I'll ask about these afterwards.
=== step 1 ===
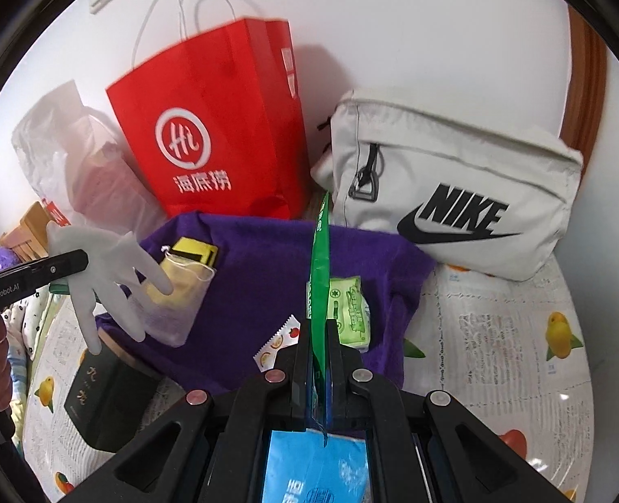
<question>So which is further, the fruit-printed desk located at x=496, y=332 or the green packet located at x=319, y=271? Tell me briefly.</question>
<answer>the fruit-printed desk</answer>
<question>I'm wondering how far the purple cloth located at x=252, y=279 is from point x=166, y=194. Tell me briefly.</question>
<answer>~19.9 cm</answer>
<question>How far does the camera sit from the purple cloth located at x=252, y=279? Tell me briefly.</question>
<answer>Maybe 29.0 cm.</answer>
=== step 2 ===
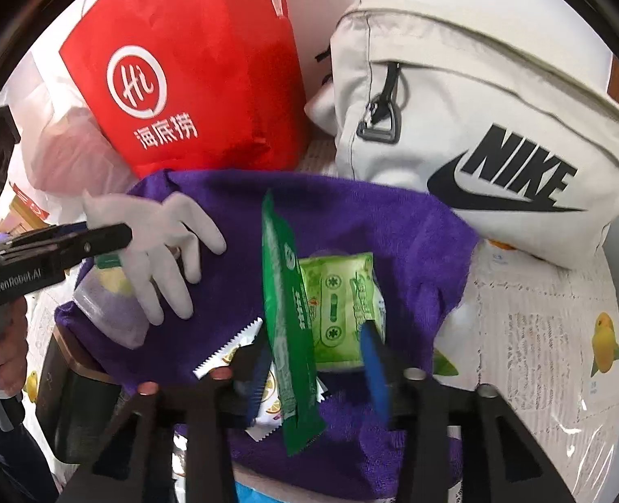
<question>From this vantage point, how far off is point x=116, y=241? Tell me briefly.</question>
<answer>13.3 cm, roughly.</answer>
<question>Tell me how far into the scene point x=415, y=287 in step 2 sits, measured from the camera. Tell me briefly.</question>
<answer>It's roughly 14.3 cm from the lens.</answer>
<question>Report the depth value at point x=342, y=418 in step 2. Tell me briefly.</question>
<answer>I'd say 12.8 cm.</answer>
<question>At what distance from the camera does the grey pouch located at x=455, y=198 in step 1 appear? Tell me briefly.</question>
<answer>I'd estimate 21.4 cm.</answer>
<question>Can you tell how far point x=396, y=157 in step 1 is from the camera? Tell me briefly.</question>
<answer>Depth: 23.0 cm.</answer>
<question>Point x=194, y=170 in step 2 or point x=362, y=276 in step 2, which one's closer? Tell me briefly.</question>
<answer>It's point x=362, y=276 in step 2.</answer>
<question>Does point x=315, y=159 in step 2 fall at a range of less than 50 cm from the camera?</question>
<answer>Yes.</answer>
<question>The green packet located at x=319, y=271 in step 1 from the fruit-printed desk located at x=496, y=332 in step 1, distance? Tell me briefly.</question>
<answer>~22.4 cm</answer>
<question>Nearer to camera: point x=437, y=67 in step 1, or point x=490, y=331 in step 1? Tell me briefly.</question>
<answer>Point x=490, y=331 in step 1 sits closer.</answer>
